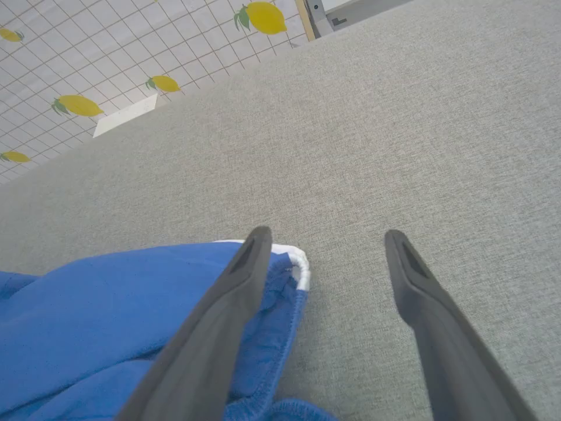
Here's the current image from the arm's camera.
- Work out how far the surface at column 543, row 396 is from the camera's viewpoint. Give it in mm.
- Maybe 108 millimeters.
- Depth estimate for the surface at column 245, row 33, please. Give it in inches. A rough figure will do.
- Around 29 inches.
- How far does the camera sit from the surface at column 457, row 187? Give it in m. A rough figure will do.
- That's 0.16 meters.
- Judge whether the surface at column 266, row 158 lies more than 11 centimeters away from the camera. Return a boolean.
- true
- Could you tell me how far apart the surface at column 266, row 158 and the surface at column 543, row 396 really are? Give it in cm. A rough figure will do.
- Around 22 centimeters, point to point.
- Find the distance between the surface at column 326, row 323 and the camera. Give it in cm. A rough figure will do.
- It's about 16 centimeters away.
